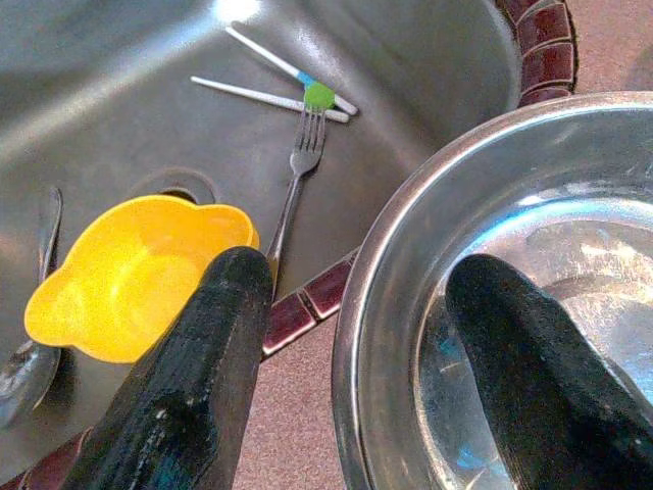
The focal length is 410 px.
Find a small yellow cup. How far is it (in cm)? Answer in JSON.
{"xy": [134, 277], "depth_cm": 27.0}
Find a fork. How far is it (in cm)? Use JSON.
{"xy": [297, 174], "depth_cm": 32.9}
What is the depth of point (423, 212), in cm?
11.6
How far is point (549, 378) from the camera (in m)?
0.065
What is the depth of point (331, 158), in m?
0.331
